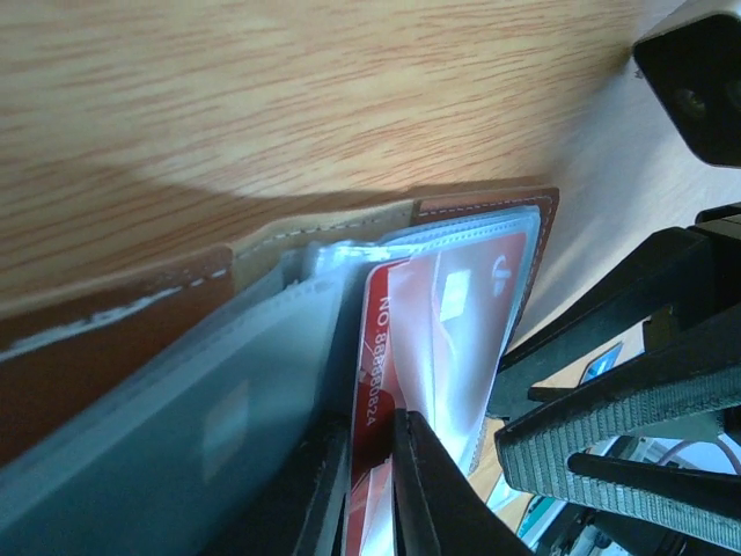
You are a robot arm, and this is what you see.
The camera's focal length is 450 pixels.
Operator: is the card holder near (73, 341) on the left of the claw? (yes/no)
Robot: Yes.
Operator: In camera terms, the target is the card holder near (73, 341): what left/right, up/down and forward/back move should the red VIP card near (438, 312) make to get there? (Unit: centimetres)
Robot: left 5.1; down 0.0; back 3.9
